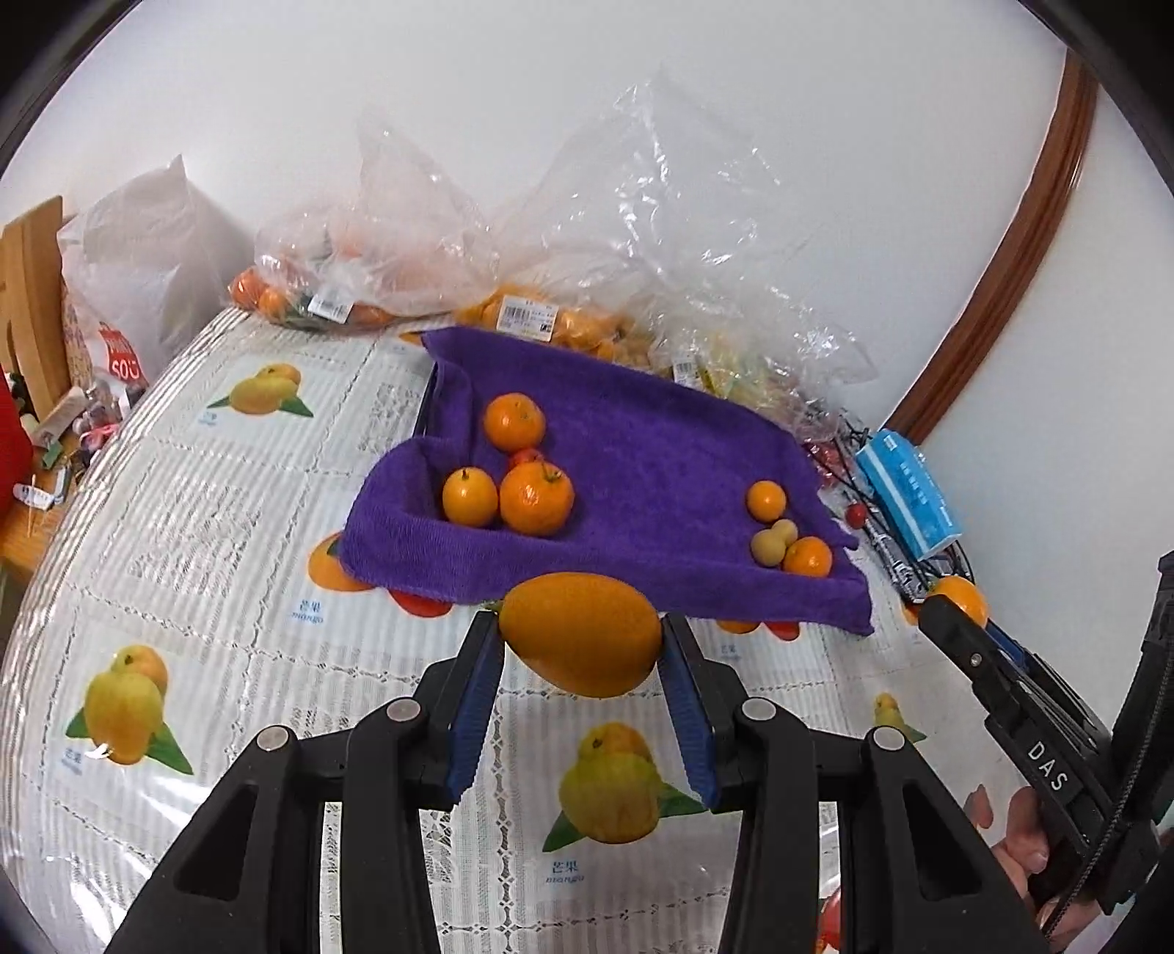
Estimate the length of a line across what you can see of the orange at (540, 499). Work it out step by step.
Real size ≈ 4.1 cm
Edges: (500, 499), (574, 499)
Apparent size = 574 − 500 = 74 px
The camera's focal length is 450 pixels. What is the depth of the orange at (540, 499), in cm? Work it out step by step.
Distance from the camera = focal length × real size ÷ apparent size = 450 × 4.1 ÷ 74 = 24.9 cm
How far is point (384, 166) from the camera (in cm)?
23.2
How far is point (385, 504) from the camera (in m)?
0.207
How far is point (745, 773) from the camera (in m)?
0.065
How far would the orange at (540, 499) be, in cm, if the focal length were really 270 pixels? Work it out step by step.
Distance from the camera = focal length × real size ÷ apparent size = 270 × 4.1 ÷ 74 = 15.0 cm
